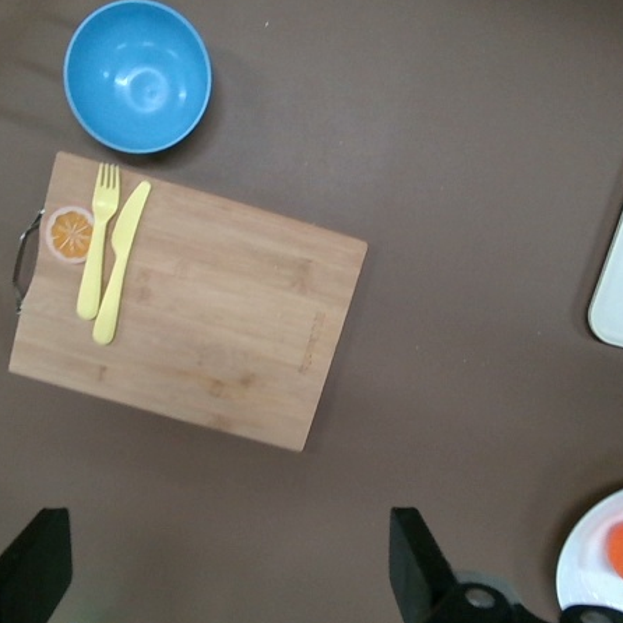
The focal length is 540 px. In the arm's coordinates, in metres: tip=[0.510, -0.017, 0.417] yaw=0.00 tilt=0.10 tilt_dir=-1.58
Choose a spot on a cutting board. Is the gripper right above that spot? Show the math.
Cutting board: pixel (238, 294)
Where the gripper would land: (256, 299)
Error right in the picture ≈ -0.019 m
Error up in the picture ≈ 0.006 m
Picture right, in the arm's axes = (cos(yaw), sin(yaw)) = (cos(0.00), sin(0.00)) = (1.000, 0.000)
Picture up, in the arm's axes = (-sin(yaw), cos(yaw)) = (0.000, 1.000)
Move = error right × picture right + error up × picture up = -0.019 × (1.000, 0.000) + 0.006 × (0.000, 1.000) = (-0.019, 0.006) m
Target = tip + move = (0.510, -0.017) + (-0.019, 0.006) = (0.491, -0.011) m
Distance to move = √((-0.019)² + 0.006²) = 0.01992 m
Lined up (within 0.02 m)? 0.01992 < 0.02, so yes
